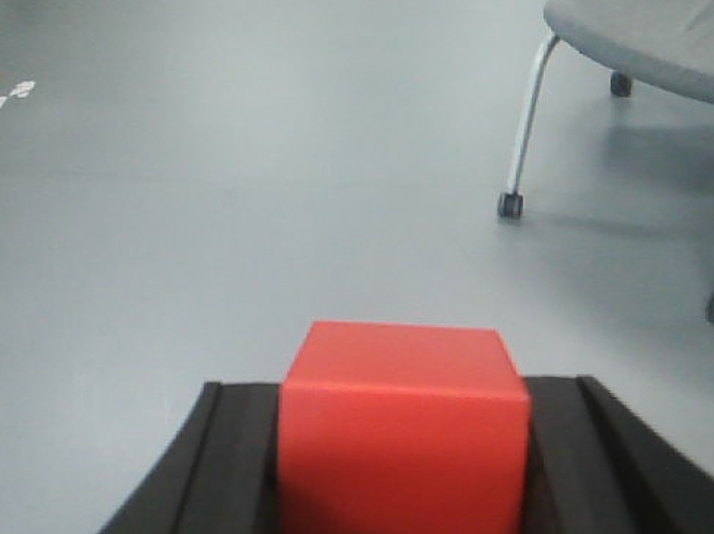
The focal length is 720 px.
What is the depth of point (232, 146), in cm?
169.2
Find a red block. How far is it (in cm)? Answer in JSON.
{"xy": [402, 424], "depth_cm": 10.2}
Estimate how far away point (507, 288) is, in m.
1.35
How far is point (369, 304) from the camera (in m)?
1.35
